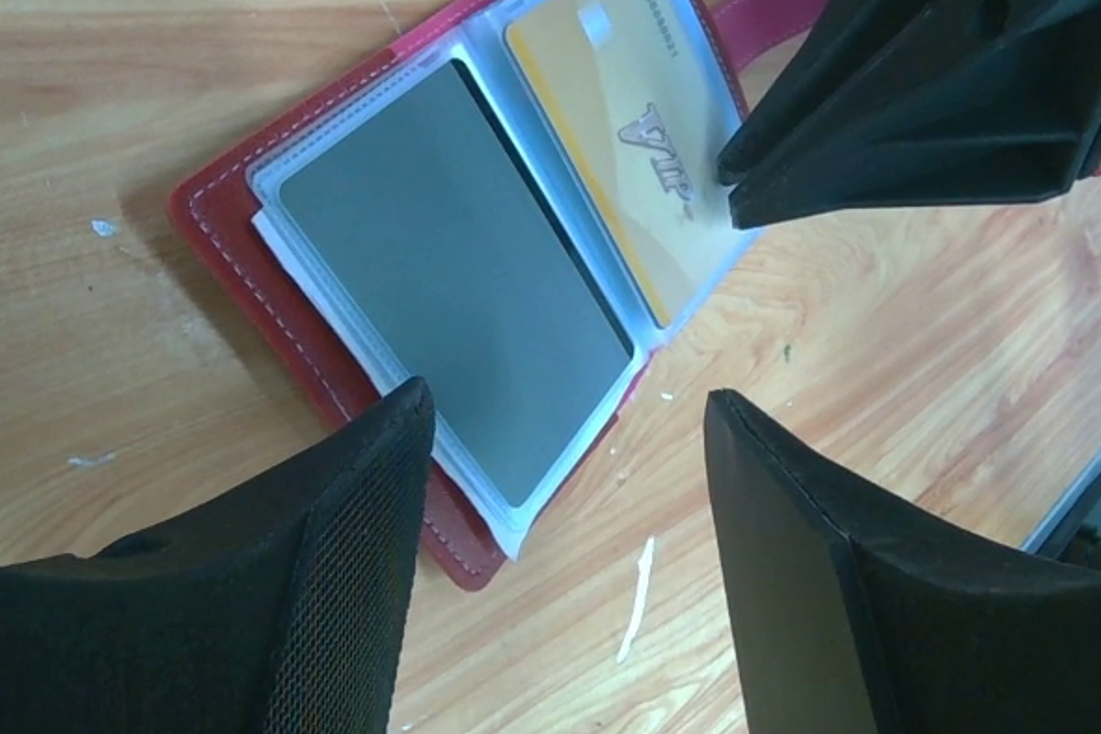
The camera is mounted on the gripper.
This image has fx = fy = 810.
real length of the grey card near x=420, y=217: 85 mm
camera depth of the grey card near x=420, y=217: 165 mm
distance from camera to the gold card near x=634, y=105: 201 mm
